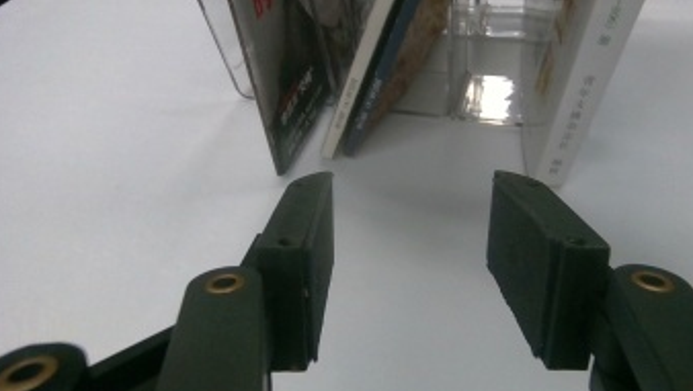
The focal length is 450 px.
true distance the spot at pixel <482, 297> to the spot at pixel <242, 383>: 18 centimetres
depth to the spot at pixel <390, 232>: 24 centimetres
the spot at pixel <378, 261> vs the spot at pixel <554, 103> nearer: the spot at pixel <554, 103>
the spot at pixel <109, 297> camera depth: 25 centimetres
nearer item, the spot at pixel <482, 297> vs the spot at pixel <242, 383>: the spot at pixel <242, 383>
the spot at pixel <62, 320> depth (from camera): 24 centimetres
the spot at pixel <554, 103> distance from the spot at pixel <390, 232>: 10 centimetres
3D dist the spot at pixel <62, 320> to the spot at pixel <378, 261>: 17 centimetres
